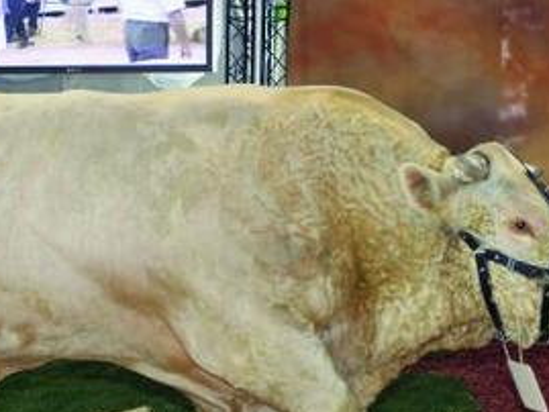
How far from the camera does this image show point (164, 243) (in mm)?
4189

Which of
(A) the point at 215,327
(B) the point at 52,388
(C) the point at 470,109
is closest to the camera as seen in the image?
(A) the point at 215,327

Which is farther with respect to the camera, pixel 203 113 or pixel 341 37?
pixel 341 37

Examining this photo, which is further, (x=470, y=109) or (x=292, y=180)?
(x=470, y=109)

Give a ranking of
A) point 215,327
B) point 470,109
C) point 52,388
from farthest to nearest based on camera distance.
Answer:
point 470,109 > point 52,388 > point 215,327

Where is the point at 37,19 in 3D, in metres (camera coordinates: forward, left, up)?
(10.47, 1.92, 1.52)

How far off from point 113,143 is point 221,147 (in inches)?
14.5

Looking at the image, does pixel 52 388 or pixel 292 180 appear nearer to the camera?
pixel 292 180

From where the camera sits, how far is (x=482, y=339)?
4.45m

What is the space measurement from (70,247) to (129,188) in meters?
0.27

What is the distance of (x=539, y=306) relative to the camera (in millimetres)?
4199

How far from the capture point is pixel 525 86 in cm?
991

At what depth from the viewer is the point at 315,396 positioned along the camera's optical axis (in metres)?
4.06

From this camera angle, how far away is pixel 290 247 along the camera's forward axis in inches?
163

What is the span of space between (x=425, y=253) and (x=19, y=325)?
4.55 ft

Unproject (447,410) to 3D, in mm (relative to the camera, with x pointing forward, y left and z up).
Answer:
(7144, -962, -1135)

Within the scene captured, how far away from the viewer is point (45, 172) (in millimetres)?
4331

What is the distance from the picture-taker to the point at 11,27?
10505 millimetres

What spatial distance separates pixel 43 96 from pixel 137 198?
0.66 m

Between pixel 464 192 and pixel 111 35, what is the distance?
6506 mm

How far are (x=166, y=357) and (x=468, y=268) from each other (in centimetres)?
106

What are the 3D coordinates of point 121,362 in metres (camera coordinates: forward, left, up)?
(4.46, 0.53, -0.54)

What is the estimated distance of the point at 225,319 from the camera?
13.5ft
